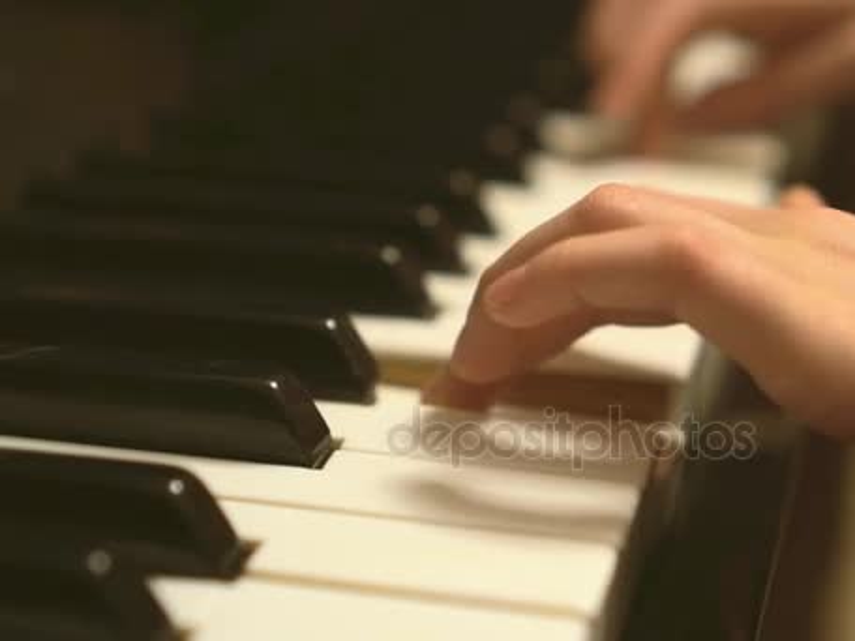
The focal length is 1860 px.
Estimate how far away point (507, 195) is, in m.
0.38
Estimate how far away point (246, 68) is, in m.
0.42
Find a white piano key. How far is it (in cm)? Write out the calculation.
Location: (428, 561)
Edges: (240, 535), (612, 583)
Size in pixels = √((612 - 240)² + (583 - 535)²) = 375 px
Physical size ≈ 4.9 cm
Distance = focal length · physical size / size in pixels = 1860 · 4.9 / 375 = 24.3 cm
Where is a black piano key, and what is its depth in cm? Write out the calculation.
Location: (254, 208)
Edges: (29, 186), (452, 231)
Size in pixels = √((452 - 29)² + (231 - 186)²) = 425 px
Physical size ≈ 7.7 cm
Distance = focal length · physical size / size in pixels = 1860 · 7.7 / 425 = 33.7 cm
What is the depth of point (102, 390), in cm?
26.9
